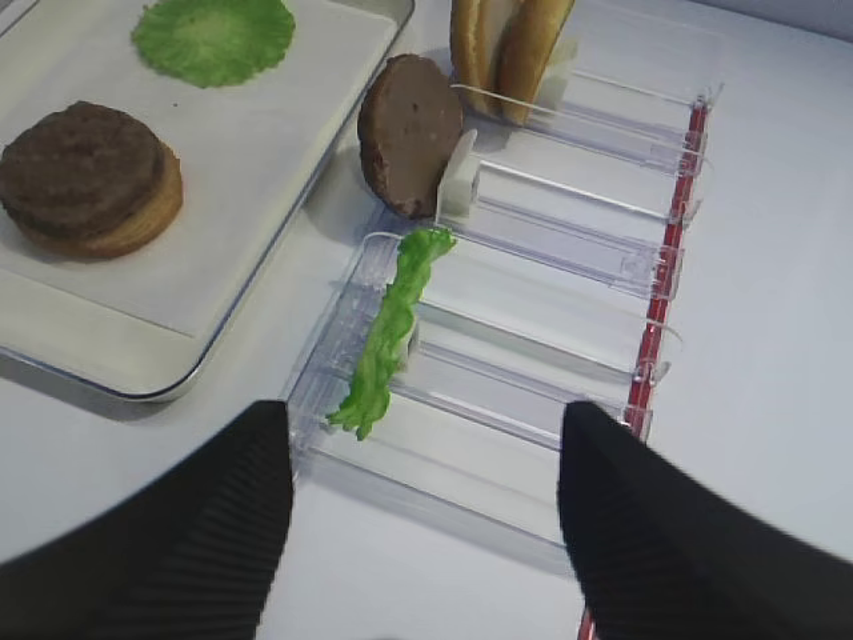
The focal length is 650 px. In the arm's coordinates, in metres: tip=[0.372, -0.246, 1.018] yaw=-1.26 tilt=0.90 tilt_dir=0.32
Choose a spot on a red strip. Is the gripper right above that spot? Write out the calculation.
Red strip: pixel (649, 347)
Where the gripper would land: (430, 582)
Gap right in the image ~ 0.127 m
Gap up in the image ~ 0.127 m
Image right, in the arm's axes = (cos(yaw), sin(yaw)) = (cos(-1.26), sin(-1.26)) = (0.306, -0.952)
Image up, in the arm's axes = (-sin(yaw), cos(yaw)) = (0.952, 0.306)
Move = gap right * image right + gap up * image up = 0.127 * (0.306, -0.952) + 0.127 * (0.952, 0.306) = (0.160, -0.082) m
Target = tip + move = (0.372, -0.246) + (0.160, -0.082) = (0.532, -0.328) m
Distance to move = sqrt(0.160**2 + (-0.082)**2) = 0.180 m
Lined up (within 0.02 m)? 0.180 >= 0.02, so no
